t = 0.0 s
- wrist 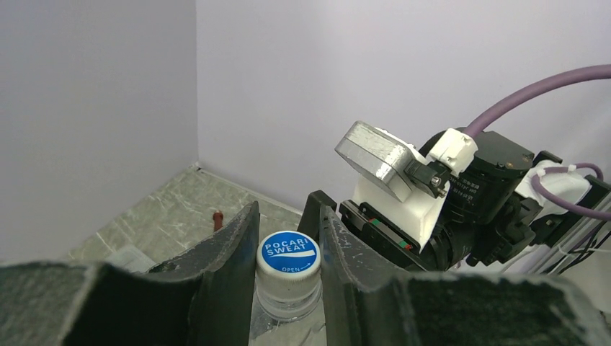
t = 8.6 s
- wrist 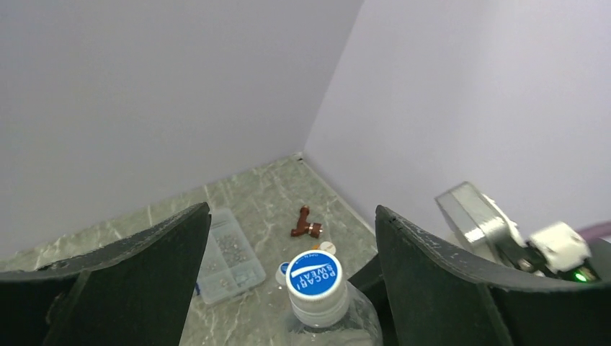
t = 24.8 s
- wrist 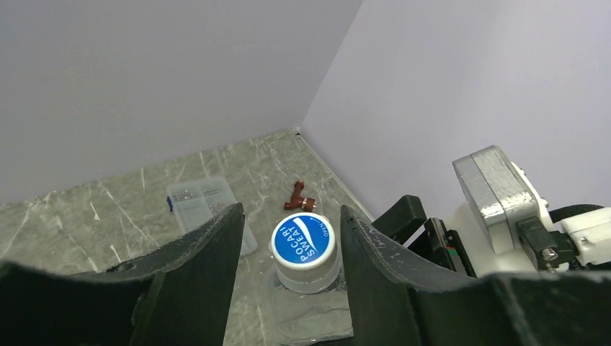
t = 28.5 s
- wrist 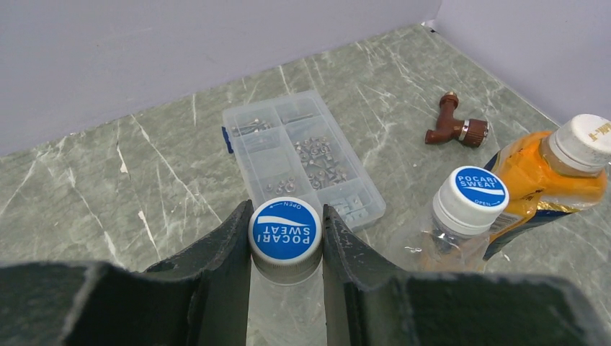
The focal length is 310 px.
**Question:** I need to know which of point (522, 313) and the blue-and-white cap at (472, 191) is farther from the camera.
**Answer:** Of point (522, 313) and the blue-and-white cap at (472, 191), the one with the larger depth is the blue-and-white cap at (472, 191).

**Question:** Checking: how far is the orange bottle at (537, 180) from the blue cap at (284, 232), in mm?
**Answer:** Measured point to point, the orange bottle at (537, 180) and the blue cap at (284, 232) are 176 millimetres apart.

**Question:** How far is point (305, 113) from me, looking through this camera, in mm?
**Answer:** The scene depth at point (305, 113) is 410 millimetres.

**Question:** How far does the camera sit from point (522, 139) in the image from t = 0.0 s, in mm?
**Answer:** The camera sees point (522, 139) in the image from t = 0.0 s at a depth of 662 millimetres.

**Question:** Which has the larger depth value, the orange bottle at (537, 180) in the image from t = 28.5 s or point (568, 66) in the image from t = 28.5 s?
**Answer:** Given the orange bottle at (537, 180) in the image from t = 28.5 s and point (568, 66) in the image from t = 28.5 s, the farther one from the lens is point (568, 66) in the image from t = 28.5 s.

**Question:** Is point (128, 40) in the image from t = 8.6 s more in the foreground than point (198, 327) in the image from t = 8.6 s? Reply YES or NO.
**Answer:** YES

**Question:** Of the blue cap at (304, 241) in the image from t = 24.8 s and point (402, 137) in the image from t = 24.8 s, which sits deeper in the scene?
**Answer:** Measured from the camera, the farther of the blue cap at (304, 241) in the image from t = 24.8 s and point (402, 137) in the image from t = 24.8 s is point (402, 137) in the image from t = 24.8 s.

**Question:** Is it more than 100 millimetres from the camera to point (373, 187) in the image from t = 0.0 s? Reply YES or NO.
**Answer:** YES

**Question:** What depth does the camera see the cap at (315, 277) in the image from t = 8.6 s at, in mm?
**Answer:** The distance between the lens and the cap at (315, 277) in the image from t = 8.6 s is 155 millimetres.

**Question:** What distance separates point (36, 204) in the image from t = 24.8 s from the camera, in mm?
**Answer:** Point (36, 204) in the image from t = 24.8 s sits 588 millimetres from the camera.

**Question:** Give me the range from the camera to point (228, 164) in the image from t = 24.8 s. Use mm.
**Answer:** The camera's distance to point (228, 164) in the image from t = 24.8 s comes out to 838 millimetres.

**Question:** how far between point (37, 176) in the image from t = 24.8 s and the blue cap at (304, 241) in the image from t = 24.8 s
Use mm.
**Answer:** Straight-line distance, point (37, 176) in the image from t = 24.8 s to the blue cap at (304, 241) in the image from t = 24.8 s: 668 millimetres.

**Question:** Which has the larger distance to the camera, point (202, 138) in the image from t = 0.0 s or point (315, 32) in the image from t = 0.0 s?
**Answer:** From the camera's viewpoint, the farther of point (202, 138) in the image from t = 0.0 s and point (315, 32) in the image from t = 0.0 s is point (202, 138) in the image from t = 0.0 s.

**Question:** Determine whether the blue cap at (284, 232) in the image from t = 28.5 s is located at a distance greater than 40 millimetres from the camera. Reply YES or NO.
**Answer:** YES

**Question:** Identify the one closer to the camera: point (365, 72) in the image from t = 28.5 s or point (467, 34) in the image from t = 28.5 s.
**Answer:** Of the two, point (365, 72) in the image from t = 28.5 s and point (467, 34) in the image from t = 28.5 s, the one nearest the camera is point (365, 72) in the image from t = 28.5 s.

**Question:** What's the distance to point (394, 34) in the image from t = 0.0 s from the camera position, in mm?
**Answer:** Along the camera's viewing axis, point (394, 34) in the image from t = 0.0 s is 640 millimetres out.

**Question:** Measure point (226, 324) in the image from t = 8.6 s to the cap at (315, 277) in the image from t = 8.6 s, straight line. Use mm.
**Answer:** A straight line from point (226, 324) in the image from t = 8.6 s to the cap at (315, 277) in the image from t = 8.6 s would be 537 millimetres long.

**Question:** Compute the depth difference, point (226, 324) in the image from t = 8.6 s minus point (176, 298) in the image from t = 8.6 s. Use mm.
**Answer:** The depth of point (226, 324) in the image from t = 8.6 s exceeds that of point (176, 298) in the image from t = 8.6 s by 497 millimetres.

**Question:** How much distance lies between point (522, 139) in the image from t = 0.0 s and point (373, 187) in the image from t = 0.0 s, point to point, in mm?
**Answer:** The distance from point (522, 139) in the image from t = 0.0 s to point (373, 187) in the image from t = 0.0 s is 626 millimetres.

